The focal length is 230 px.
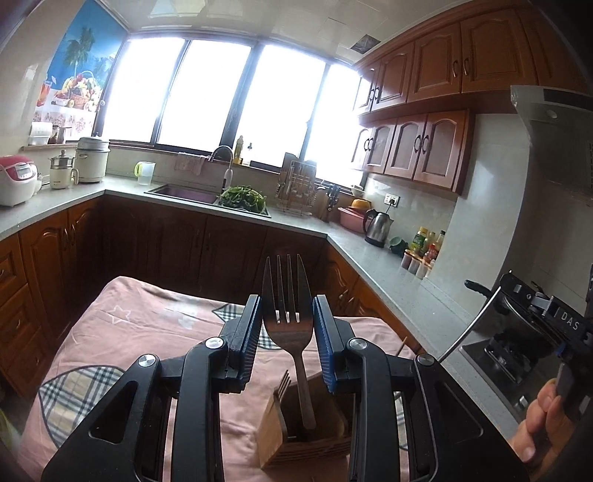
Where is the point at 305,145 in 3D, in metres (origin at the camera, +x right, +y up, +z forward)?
(0.173, 0.859, 1.876)

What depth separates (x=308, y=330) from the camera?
11.6 centimetres

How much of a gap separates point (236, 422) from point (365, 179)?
215.8 cm

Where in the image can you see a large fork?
(288, 334)

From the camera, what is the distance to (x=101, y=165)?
3.583ft

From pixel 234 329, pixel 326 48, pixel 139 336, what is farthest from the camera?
pixel 326 48

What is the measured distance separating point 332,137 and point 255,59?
1.020 meters

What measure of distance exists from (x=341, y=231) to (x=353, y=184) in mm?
717

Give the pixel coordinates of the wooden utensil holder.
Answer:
(274, 441)

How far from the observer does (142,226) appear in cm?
115.3

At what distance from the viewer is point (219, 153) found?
5.244 feet

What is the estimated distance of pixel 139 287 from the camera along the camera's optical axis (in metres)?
0.484

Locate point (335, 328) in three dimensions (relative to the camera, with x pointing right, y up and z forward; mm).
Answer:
(21, -35, 88)

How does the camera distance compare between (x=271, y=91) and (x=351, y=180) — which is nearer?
(x=271, y=91)

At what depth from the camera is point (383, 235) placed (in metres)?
1.433

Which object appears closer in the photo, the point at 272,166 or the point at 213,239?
the point at 213,239

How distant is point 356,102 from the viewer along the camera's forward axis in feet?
5.140

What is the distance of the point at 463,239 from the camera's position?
744 millimetres

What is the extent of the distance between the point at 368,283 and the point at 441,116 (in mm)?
926
